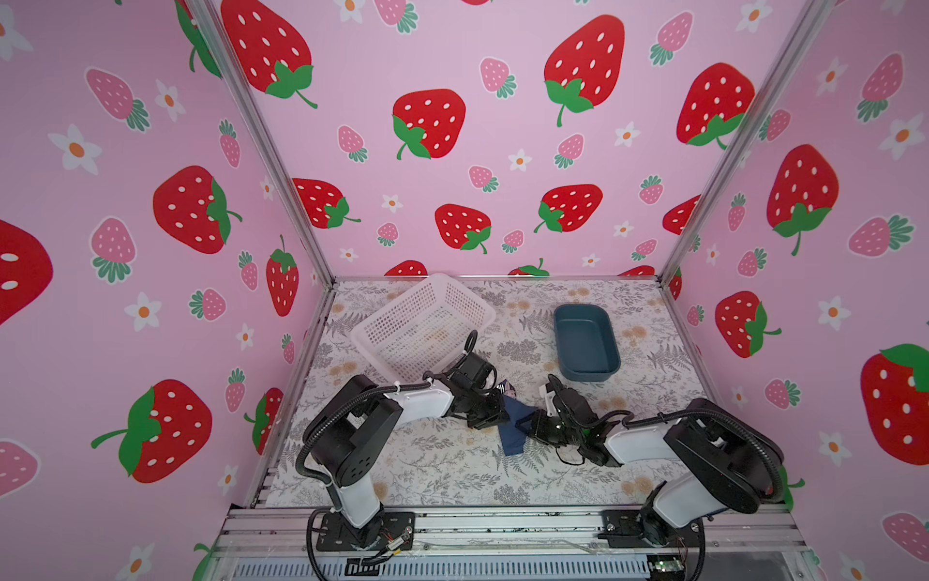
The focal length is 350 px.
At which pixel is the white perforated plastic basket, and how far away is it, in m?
(418, 335), 1.079 m
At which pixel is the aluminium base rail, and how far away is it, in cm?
(500, 528), 77.0 cm
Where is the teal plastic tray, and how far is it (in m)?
(584, 336), 1.084 m
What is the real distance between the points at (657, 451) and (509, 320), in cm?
62.8
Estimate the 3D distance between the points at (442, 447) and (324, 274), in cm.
73.7
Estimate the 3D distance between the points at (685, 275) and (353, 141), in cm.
111.0
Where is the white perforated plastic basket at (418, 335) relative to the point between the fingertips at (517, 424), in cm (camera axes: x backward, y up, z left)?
-18.0, 21.6, 28.5
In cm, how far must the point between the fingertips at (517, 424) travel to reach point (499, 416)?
10.5
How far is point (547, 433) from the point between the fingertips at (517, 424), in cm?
11.3
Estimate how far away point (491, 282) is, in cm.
123.8
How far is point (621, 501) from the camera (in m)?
0.791
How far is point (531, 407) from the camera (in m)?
0.928
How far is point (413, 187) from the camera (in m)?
1.024
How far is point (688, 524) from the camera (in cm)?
61.3
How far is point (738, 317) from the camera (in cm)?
92.7
